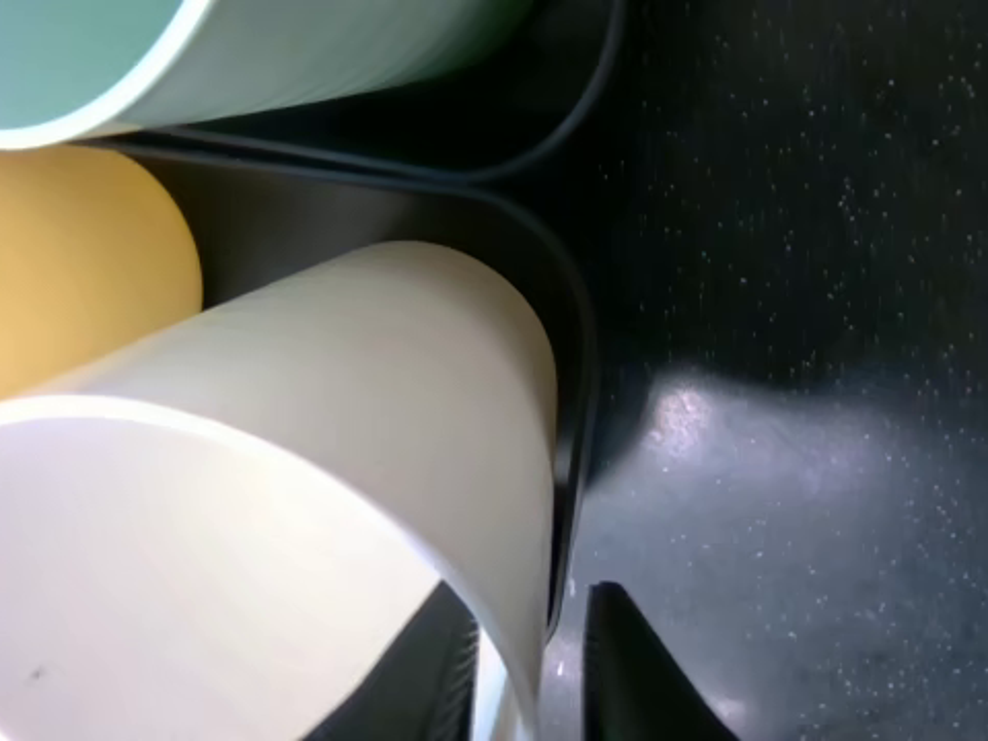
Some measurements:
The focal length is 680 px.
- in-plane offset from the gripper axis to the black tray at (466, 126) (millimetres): 14 left / 57 up
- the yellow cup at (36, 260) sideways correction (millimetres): 90 left
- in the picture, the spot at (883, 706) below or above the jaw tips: below
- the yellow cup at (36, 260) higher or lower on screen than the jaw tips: higher
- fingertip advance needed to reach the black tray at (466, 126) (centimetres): 7
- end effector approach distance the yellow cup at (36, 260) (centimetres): 4
